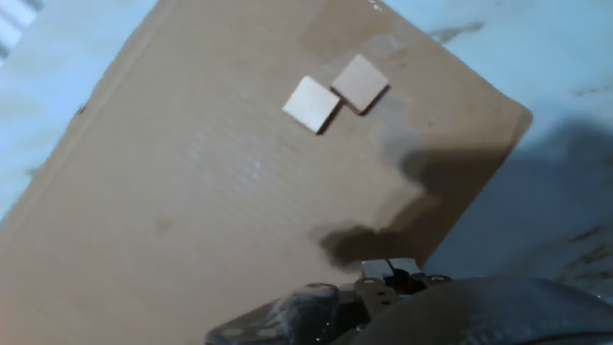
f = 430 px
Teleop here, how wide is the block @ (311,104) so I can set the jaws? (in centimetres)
3.0 cm

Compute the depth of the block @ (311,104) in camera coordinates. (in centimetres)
The depth is 30.8 cm.

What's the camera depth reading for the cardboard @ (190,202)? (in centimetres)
34.1 cm, roughly.

